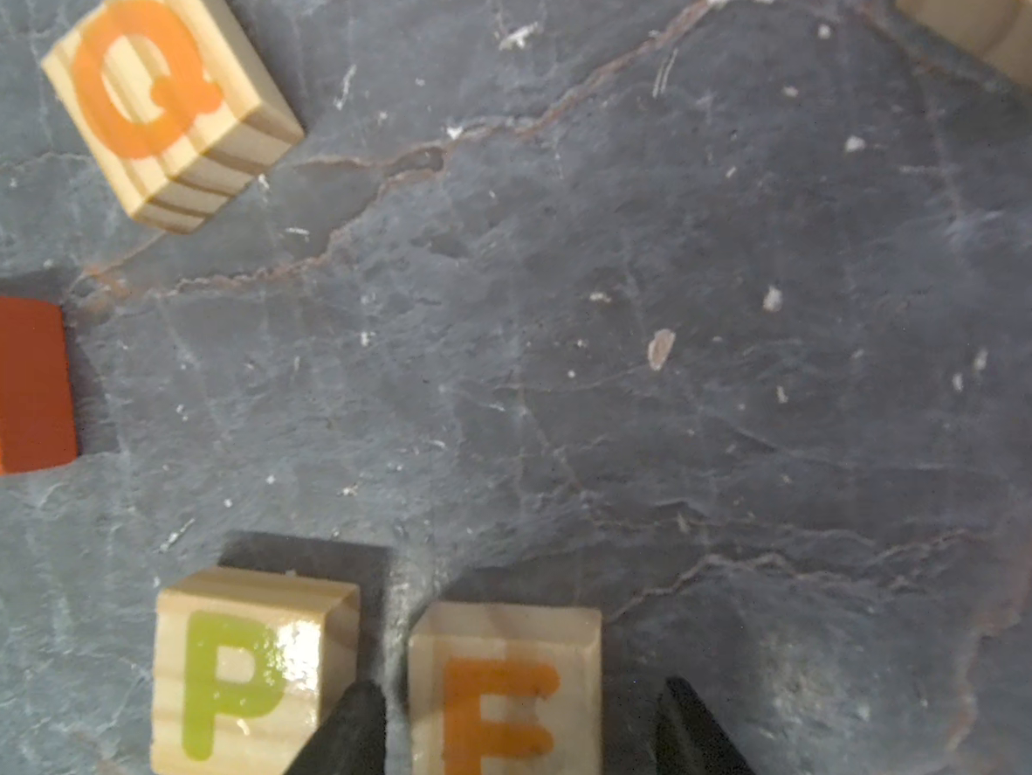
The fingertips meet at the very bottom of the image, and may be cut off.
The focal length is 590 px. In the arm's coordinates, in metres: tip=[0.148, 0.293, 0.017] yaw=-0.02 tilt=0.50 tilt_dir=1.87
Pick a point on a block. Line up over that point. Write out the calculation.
Block: pixel (505, 666)
Spot straight below the gripper: (526, 728)
Error right in the image ≈ -0.002 m
Error up in the image ≈ 0.012 m
Image right, in the arm's axes = (cos(yaw), sin(yaw)) = (cos(-0.02), sin(-0.02)) = (1.000, -0.020)
Image up, in the arm's axes = (-sin(yaw), cos(yaw)) = (0.020, 1.000)
Move = error right × image right + error up × image up = -0.002 × (1.000, -0.020) + 0.012 × (0.020, 1.000) = (-0.002, 0.012) m
New position = tip + move = (0.148, 0.293) + (-0.002, 0.012) = (0.146, 0.305) m
Distance to move = √((-0.002)² + 0.012²) = 0.012 m
Lined up to begin with (within 0.02 m)? 0.012 < 0.02, so yes
